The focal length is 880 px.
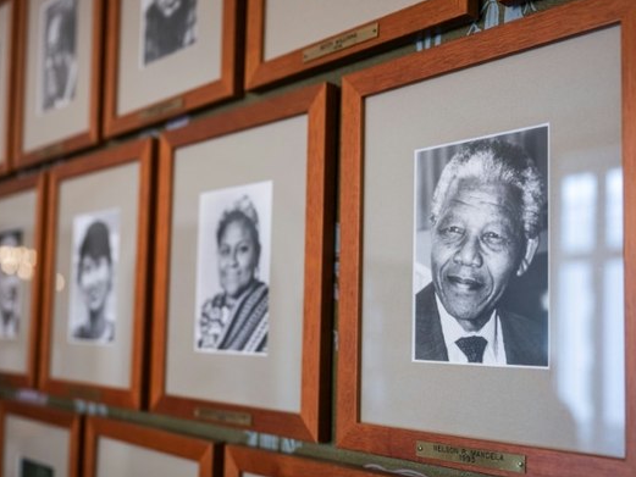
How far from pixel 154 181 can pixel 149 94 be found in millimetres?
120

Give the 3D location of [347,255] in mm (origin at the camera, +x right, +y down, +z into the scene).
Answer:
(29, 17, 881)

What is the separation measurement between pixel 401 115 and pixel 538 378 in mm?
286

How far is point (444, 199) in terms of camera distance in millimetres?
797

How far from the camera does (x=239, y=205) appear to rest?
1.03 meters

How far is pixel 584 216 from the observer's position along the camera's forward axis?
2.27ft

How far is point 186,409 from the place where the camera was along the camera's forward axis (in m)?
1.08

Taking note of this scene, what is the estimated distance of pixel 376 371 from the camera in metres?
0.85

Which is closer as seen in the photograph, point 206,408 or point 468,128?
point 468,128

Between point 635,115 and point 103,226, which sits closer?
point 635,115

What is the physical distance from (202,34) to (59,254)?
0.49 metres

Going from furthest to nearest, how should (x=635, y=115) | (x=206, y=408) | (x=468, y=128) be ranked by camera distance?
(x=206, y=408)
(x=468, y=128)
(x=635, y=115)

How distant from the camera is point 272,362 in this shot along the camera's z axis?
0.96 m

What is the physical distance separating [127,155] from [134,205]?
2.8 inches

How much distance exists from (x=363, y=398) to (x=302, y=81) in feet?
1.16

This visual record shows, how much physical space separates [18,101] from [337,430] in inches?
37.8

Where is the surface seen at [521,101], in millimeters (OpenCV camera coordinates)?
(173, -116, 751)

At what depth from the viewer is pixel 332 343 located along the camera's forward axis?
907 millimetres

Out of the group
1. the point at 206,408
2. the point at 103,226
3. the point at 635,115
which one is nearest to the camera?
the point at 635,115

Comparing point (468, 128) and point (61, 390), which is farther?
point (61, 390)

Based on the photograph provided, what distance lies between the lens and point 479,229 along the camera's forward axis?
764mm

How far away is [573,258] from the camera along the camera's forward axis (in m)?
0.70

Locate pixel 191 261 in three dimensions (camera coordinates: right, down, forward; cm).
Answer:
(-16, 3, 110)
